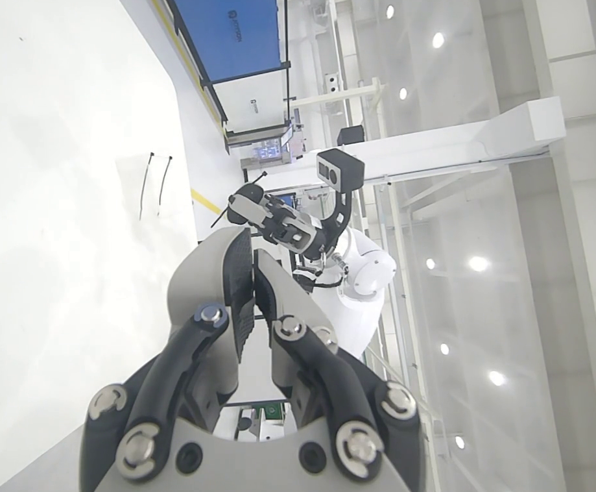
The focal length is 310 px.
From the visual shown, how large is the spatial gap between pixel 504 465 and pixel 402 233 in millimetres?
3642

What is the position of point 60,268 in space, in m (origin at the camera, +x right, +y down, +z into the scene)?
(-0.223, 0.021, 0.241)

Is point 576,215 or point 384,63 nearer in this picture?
point 576,215

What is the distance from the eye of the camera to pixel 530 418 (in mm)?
3702

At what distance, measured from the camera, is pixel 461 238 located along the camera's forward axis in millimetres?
4598

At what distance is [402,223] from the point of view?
5.936 meters

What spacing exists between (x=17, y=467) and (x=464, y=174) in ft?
16.735

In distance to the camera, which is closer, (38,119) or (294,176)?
(38,119)

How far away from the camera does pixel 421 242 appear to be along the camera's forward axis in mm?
5446

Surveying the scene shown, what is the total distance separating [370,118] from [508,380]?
4.548 m

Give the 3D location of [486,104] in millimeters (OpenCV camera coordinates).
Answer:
(2240, -1717, 3944)

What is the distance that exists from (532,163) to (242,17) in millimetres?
3358

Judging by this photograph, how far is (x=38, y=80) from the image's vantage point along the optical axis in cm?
24.5

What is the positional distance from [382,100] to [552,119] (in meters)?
2.934

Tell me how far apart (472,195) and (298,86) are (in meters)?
3.343

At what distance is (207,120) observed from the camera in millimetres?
3283

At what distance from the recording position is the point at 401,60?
5085 millimetres

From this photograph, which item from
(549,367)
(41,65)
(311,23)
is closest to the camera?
(41,65)

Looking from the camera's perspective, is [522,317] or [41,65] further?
[522,317]

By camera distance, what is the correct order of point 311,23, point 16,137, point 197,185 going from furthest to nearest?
point 311,23, point 197,185, point 16,137

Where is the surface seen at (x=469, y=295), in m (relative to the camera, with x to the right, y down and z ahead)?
(2.346, 0.692, 4.507)

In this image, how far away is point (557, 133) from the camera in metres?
3.135

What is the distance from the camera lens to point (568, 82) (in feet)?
10.366
